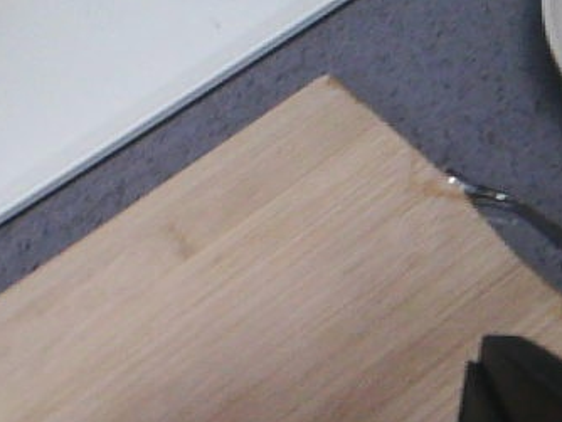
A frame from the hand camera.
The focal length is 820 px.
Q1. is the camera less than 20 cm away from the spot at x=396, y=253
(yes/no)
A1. No

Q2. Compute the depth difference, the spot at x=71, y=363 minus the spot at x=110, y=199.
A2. -5.0 cm

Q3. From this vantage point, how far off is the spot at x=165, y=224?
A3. 32.6 cm

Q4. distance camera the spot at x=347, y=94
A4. 34.9 cm

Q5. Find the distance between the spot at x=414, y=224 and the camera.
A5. 32.0 cm

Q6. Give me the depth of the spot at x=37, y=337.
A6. 30.7 cm

